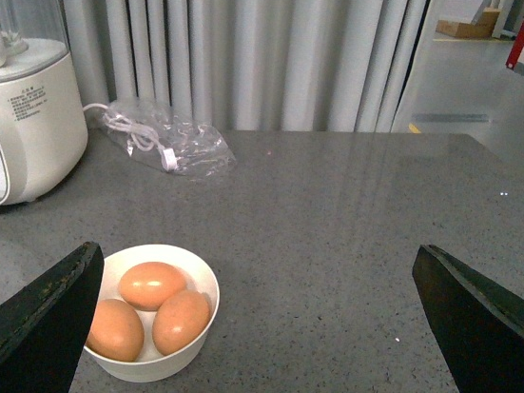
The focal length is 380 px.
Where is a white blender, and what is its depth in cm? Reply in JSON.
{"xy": [1, 127], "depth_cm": 40.3}
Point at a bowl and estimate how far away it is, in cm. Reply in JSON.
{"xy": [150, 366], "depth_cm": 26.8}
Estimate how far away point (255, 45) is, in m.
0.62
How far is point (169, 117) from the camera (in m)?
0.63
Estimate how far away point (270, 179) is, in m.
0.55
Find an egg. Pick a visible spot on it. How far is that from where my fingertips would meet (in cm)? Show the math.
Where the fingertips would meet: pixel (250, 254), depth ≈ 10.0 cm
Egg: pixel (117, 328), depth ≈ 28.7 cm
Forward = object depth − fingertip depth = 28.7 − 10.0 = 18.7 cm
Right of the fingertips ≈ -8.6 cm
Down from the fingertips ≈ 9.9 cm
Total distance = √(forward² + right² + down²) = √(18.7² + (-8.6)² + 9.9²) = 22.8 cm
